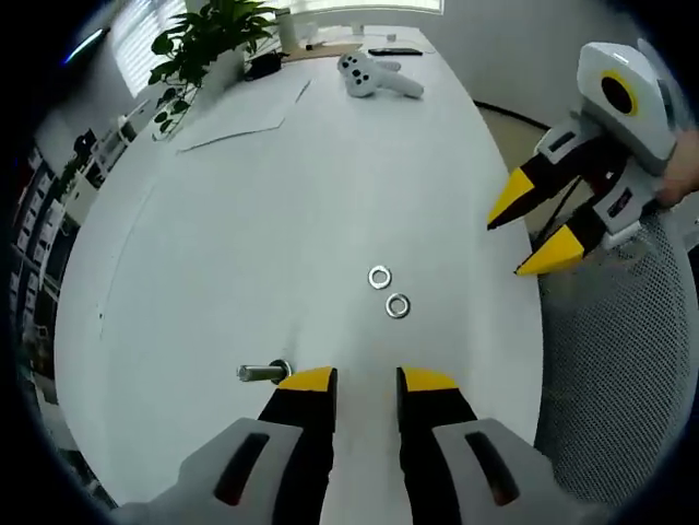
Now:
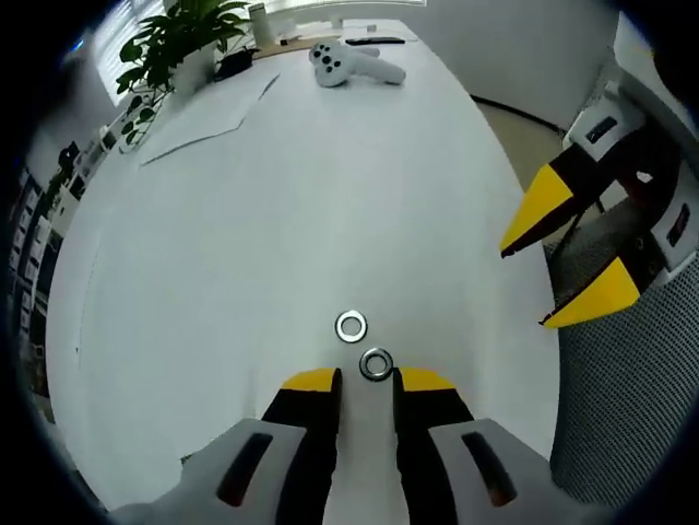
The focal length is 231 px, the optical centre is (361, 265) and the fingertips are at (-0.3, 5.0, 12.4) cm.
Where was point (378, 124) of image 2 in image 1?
[400, 133]
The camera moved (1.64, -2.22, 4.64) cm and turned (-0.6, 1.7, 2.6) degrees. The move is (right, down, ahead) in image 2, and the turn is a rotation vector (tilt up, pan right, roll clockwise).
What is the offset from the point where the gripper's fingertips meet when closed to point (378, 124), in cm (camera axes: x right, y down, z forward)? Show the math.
Match in image 1: (400, 133)
Lens distortion: too large to triangulate
Depth ≈ 21.7 cm
Right of the camera ≈ 1.8 cm
Down from the camera ≈ -15.4 cm
From the fingertips = (right, down, depth) - fingertips = (1.8, -15.4, 21.7) - (-0.3, 5.0, 12.4) = (2.1, -20.4, 9.3) cm
Would closing now pinch that exact spot? no
